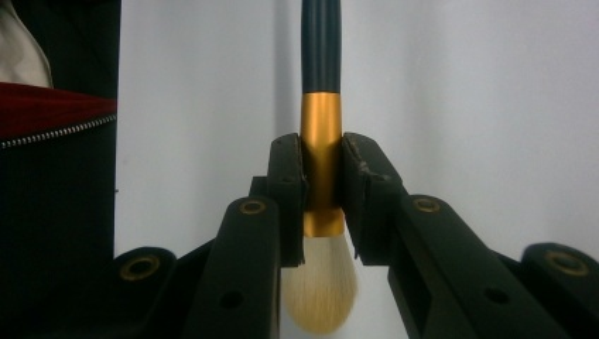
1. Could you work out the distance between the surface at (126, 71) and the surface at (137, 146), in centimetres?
5.6
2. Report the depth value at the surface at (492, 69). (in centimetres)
18.2
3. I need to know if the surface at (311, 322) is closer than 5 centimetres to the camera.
No.
